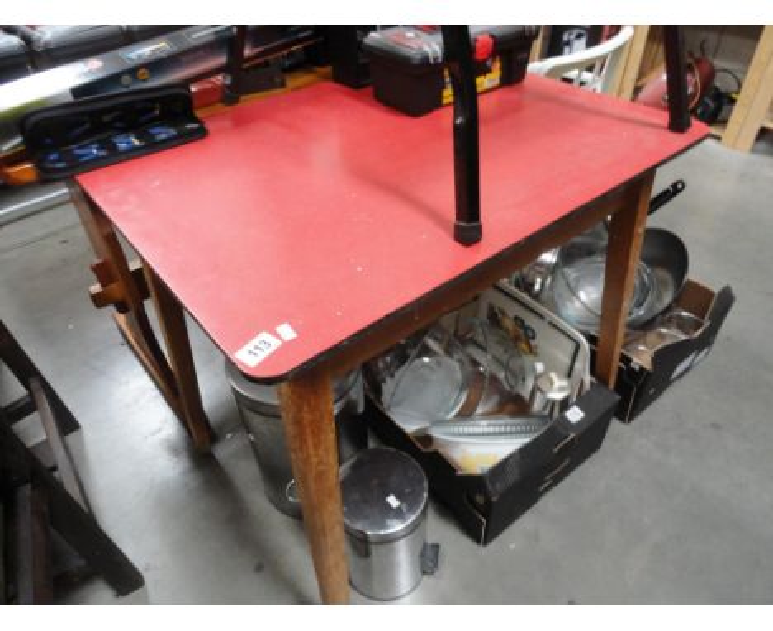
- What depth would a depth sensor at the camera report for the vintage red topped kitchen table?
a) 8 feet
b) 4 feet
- b
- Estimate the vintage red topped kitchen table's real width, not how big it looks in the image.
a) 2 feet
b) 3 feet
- b
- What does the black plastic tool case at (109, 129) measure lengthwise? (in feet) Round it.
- 1 foot
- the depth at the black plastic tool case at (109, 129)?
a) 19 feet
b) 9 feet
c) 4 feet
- c
